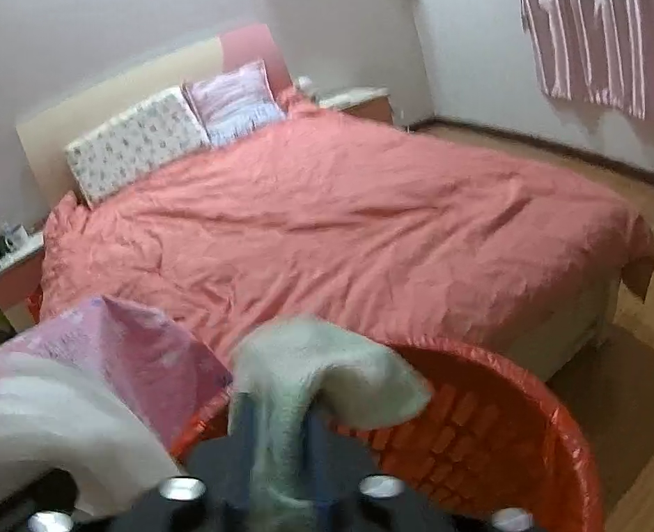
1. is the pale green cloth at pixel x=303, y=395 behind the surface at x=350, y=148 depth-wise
no
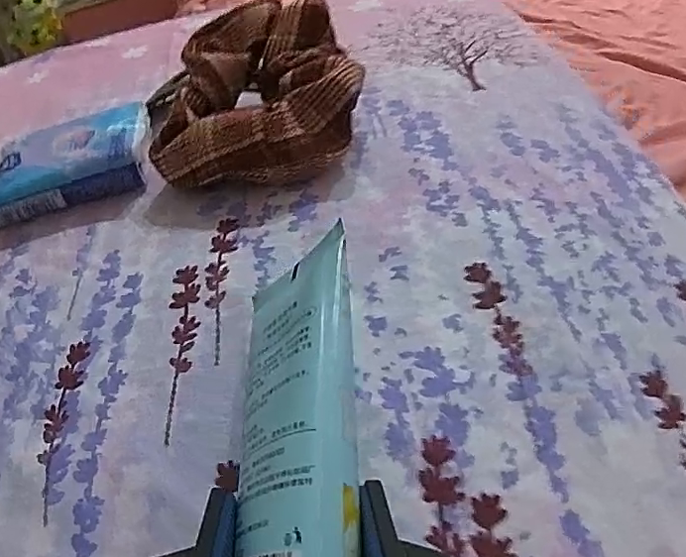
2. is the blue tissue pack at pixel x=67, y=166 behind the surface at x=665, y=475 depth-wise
yes
